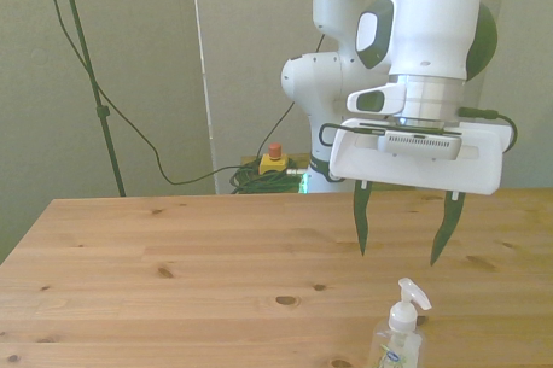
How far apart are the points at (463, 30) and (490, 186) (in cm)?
17.2
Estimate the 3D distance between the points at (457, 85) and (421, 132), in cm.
5.9
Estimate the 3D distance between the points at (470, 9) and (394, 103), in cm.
11.7
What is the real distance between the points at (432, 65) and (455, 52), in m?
0.03
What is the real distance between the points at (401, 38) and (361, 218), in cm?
21.3
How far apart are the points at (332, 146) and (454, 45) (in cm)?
16.8
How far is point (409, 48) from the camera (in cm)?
51.1
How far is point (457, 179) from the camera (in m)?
0.55
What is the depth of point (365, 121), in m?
0.55
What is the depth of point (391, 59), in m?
0.55
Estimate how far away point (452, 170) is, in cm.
54.5
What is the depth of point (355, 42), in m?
0.62
